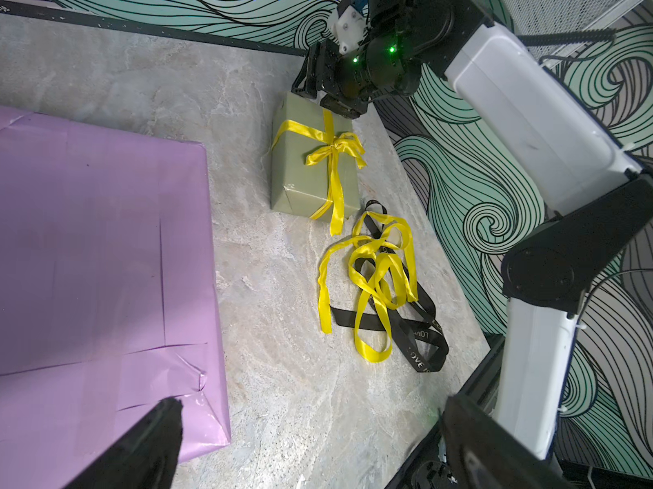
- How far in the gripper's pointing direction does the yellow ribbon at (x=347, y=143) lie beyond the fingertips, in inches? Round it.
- 17 in.
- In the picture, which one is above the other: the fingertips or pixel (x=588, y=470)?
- The fingertips.
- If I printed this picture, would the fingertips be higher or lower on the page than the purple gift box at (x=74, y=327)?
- Lower.
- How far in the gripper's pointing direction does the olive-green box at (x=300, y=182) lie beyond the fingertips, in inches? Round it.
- 14 in.
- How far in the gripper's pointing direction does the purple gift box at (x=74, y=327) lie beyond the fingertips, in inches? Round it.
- 3 in.
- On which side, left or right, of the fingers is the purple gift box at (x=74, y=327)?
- Left.
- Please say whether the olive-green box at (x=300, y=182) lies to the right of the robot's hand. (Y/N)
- N.
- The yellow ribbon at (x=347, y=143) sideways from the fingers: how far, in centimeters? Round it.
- 6 cm right.
